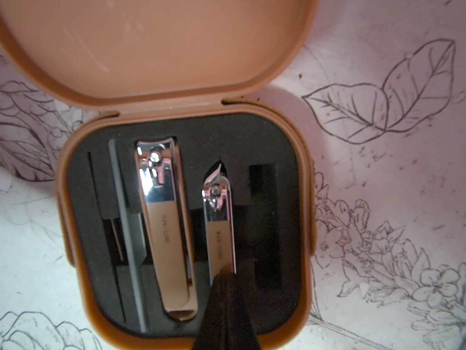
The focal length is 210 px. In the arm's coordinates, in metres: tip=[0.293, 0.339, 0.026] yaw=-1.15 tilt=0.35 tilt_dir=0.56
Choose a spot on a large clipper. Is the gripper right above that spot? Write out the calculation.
Large clipper: pixel (164, 218)
Going straight down, the gripper lands at: (227, 265)
Gap right in the picture ≈ -0.027 m
Gap up in the picture ≈ 0.031 m
Picture right, in the arm's axes = (cos(yaw), sin(yaw)) = (cos(-1.15), sin(-1.15)) = (0.408, -0.913)
Picture up, in the arm's axes = (-sin(yaw), cos(yaw)) = (0.913, 0.408)
Move = gap right * picture right + gap up * picture up = -0.027 * (0.408, -0.913) + 0.031 * (0.913, 0.408) = (0.017, 0.037) m
Goal = tip + move = (0.293, 0.339) + (0.017, 0.037) = (0.310, 0.376) m
Length of the move = sqrt(0.017^2 + 0.037^2) = 0.041 m
Lined up (within 0.02 m)? 0.041 >= 0.02, so no
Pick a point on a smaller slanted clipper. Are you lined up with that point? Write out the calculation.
Smaller slanted clipper: pixel (217, 211)
Going straight down, the gripper lands at: (227, 265)
Gap right in the picture ≈ -0.004 m
Gap up in the picture ≈ 0.033 m
Picture right, in the arm's axes = (cos(yaw), sin(yaw)) = (cos(-1.15), sin(-1.15)) = (0.408, -0.913)
Picture up, in the arm's axes = (-sin(yaw), cos(yaw)) = (0.913, 0.408)
Move = gap right * picture right + gap up * picture up = -0.004 * (0.408, -0.913) + 0.033 * (0.913, 0.408) = (0.028, 0.017) m
Goal = tip + move = (0.293, 0.339) + (0.028, 0.017) = (0.321, 0.356) m
Length of the move = sqrt(0.028^2 + 0.017^2) = 0.033 m
Lined up (within 0.02 m)? 0.033 >= 0.02, so no
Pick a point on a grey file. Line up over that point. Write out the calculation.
Grey file: pixel (125, 227)
Going straight down, the gripper lands at: (227, 265)
Gap right in the picture ≈ -0.044 m
Gap up in the picture ≈ 0.026 m
Picture right, in the arm's axes = (cos(yaw), sin(yaw)) = (cos(-1.15), sin(-1.15)) = (0.408, -0.913)
Picture up, in the arm's axes = (-sin(yaw), cos(yaw)) = (0.913, 0.408)
Move = gap right * picture right + gap up * picture up = -0.044 * (0.408, -0.913) + 0.026 * (0.913, 0.408) = (0.006, 0.051) m
Goal = tip + move = (0.293, 0.339) + (0.006, 0.051) = (0.299, 0.390) m
Length of the move = sqrt(0.006^2 + 0.051^2) = 0.051 m
Lined up already (within 0.02 m)? 0.051 >= 0.02, so no
